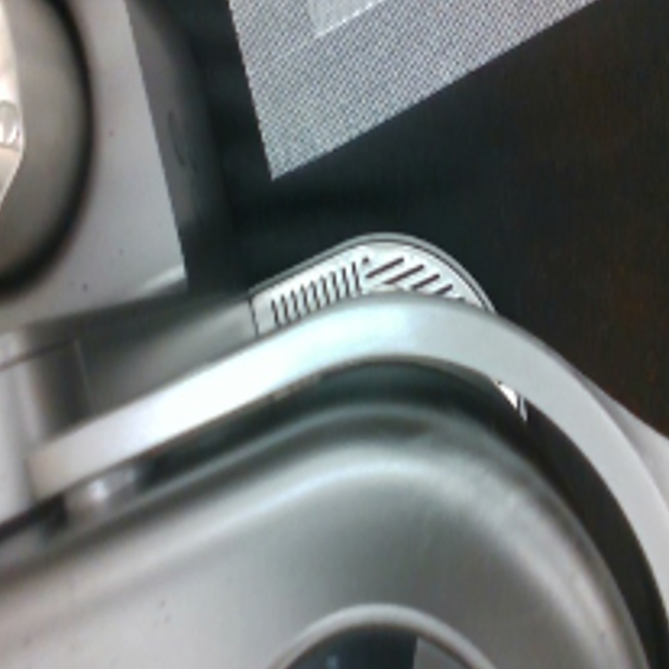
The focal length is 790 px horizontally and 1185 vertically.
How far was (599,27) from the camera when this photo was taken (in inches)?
16.87

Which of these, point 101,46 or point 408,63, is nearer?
point 101,46

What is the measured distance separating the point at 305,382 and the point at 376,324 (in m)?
0.016

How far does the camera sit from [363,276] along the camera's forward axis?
42.1 centimetres

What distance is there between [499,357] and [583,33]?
1.047 feet

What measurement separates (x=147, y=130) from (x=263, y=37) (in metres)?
0.145

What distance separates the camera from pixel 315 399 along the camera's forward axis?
6.04 inches

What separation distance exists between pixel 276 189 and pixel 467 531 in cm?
32.0

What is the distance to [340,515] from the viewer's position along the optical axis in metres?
0.142

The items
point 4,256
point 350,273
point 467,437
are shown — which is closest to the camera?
point 467,437

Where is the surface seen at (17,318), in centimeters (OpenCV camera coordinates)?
(-12.6, -0.4, 32.0)

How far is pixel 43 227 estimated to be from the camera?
31.1 cm

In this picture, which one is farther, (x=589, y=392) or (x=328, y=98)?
(x=328, y=98)

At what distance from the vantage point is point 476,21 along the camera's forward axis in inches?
17.09

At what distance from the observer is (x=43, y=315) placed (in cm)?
32.0

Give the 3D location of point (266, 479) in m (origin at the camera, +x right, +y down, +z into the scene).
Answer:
(-0.013, 0.018, 0.146)

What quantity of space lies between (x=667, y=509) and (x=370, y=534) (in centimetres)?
5.5

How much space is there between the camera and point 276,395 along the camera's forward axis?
6.09 inches

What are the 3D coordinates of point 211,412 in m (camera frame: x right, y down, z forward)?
(-0.024, 0.010, 0.155)

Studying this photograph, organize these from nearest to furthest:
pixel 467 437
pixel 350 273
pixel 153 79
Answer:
pixel 467 437 < pixel 153 79 < pixel 350 273

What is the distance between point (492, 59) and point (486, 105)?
16 millimetres

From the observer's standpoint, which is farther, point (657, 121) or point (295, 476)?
point (657, 121)

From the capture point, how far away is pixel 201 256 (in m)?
0.348
